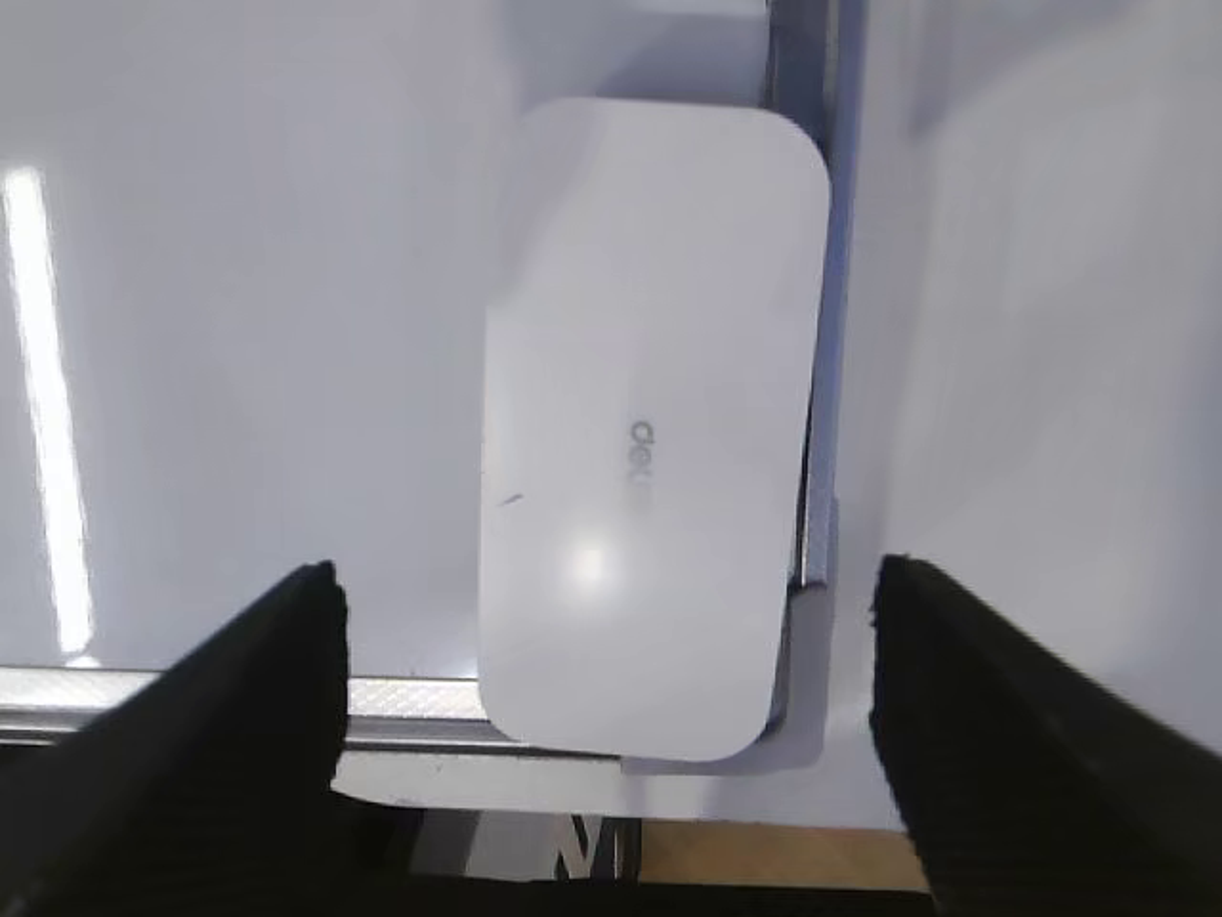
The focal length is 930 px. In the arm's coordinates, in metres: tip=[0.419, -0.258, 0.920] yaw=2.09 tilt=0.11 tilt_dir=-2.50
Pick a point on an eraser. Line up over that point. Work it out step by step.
Eraser: pixel (640, 411)
Going straight down, the gripper lands at: (604, 460)
Offset right in the picture ≈ 0.006 m
Offset up in the picture ≈ 0.009 m
Picture right, in the arm's axes = (cos(yaw), sin(yaw)) = (cos(2.09), sin(2.09)) = (-0.496, 0.868)
Picture up, in the arm's axes = (-sin(yaw), cos(yaw)) = (-0.868, -0.496)
Move = offset right * picture right + offset up * picture up = 0.006 * (-0.496, 0.868) + 0.009 * (-0.868, -0.496) = (-0.011, 0.001) m
New position = tip + move = (0.419, -0.258) + (-0.011, 0.001) = (0.408, -0.257) m
Distance to move = sqrt((-0.011)^2 + 0.001^2) = 0.011 m
Lined up before moving (within 0.02 m)? 0.011 < 0.02, so yes
